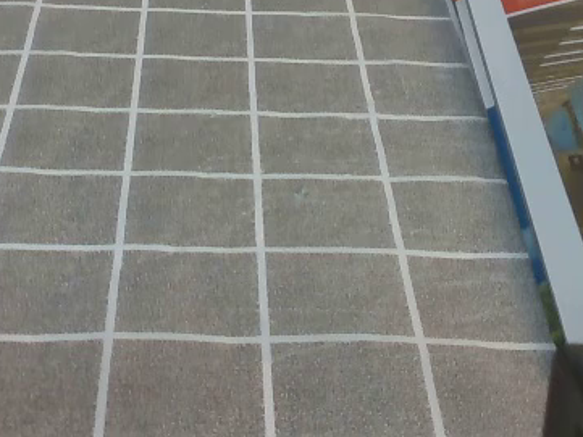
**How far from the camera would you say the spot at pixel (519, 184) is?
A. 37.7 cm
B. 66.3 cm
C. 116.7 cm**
A

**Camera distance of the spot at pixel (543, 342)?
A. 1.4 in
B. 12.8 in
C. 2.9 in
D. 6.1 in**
B

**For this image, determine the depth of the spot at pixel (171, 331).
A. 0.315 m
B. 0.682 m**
A

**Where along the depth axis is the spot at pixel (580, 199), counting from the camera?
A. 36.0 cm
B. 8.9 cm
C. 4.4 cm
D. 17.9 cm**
A

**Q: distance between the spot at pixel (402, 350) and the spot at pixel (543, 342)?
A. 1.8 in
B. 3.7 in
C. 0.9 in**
A

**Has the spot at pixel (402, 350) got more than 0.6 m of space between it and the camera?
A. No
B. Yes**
A

